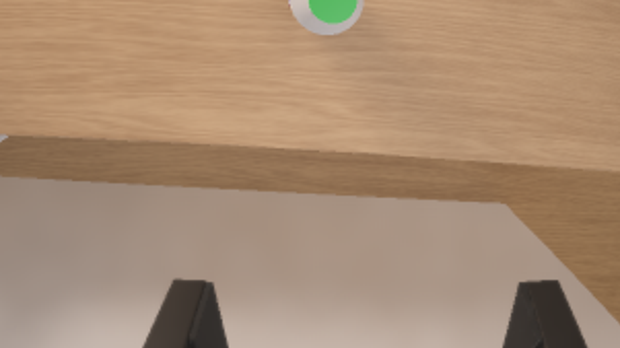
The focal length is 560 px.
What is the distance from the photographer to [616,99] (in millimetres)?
507

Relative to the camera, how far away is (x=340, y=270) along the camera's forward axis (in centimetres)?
89.4

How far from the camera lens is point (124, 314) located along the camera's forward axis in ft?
2.363

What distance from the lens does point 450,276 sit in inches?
35.30

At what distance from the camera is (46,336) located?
2.123ft

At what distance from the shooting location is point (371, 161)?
1203 millimetres

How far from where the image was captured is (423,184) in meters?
1.227

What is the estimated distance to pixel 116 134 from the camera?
1.607ft

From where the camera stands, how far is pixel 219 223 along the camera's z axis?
3.386 feet
